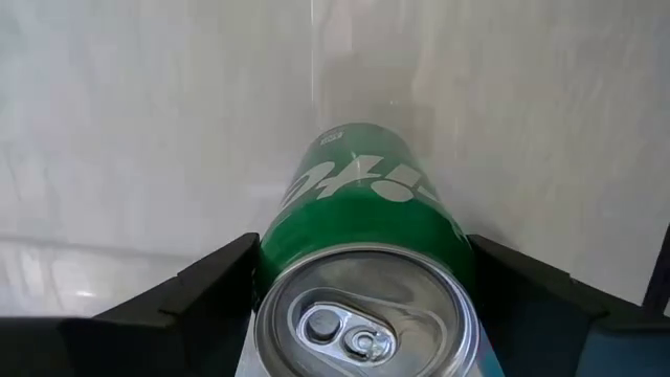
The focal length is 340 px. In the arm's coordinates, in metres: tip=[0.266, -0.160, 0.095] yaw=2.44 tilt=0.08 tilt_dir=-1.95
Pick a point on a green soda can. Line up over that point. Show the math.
Green soda can: at (366, 268)
Going straight down, the gripper lands at: (368, 250)
Offset right in the image ≈ -0.003 m
Offset up in the image ≈ 0.009 m, after correcting for the viewing angle (in raw pixels, the point is below the landing spot)
Image right, in the arm's axes = (cos(yaw), sin(yaw)) = (cos(2.44), sin(2.44)) = (-0.764, 0.645)
Image up, in the arm's axes = (-sin(yaw), cos(yaw)) = (-0.645, -0.764)
Move = offset right · image right + offset up · image up = -0.003 · (-0.764, 0.645) + 0.009 · (-0.645, -0.764) = (-0.004, -0.009) m
Goal = tip + move = (0.266, -0.160) + (-0.004, -0.009) = (0.262, -0.169) m
Distance to move = √((-0.004)² + (-0.009)²) = 0.010 m
Lined up before the move (within 0.02 m)? 0.010 < 0.02, so yes
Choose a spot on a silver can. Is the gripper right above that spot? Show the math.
Silver can: at (366, 312)
Going straight down, the gripper lands at: (368, 250)
Offset right in the image ≈ -0.002 m
Offset up in the image ≈ -0.002 m
Image right, in the arm's axes = (cos(yaw), sin(yaw)) = (cos(2.44), sin(2.44)) = (-0.764, 0.645)
Image up, in the arm's axes = (-sin(yaw), cos(yaw)) = (-0.645, -0.764)
Move = offset right · image right + offset up · image up = -0.002 · (-0.764, 0.645) + (-0.002) · (-0.645, -0.764) = (0.003, 0.000) m
Goal = tip + move = (0.266, -0.160) + (0.003, 0.000) = (0.269, -0.160) m
Distance to move = √(0.003² + 0.000²) = 0.003 m
Lined up (within 0.02 m)? 0.003 < 0.02, so yes
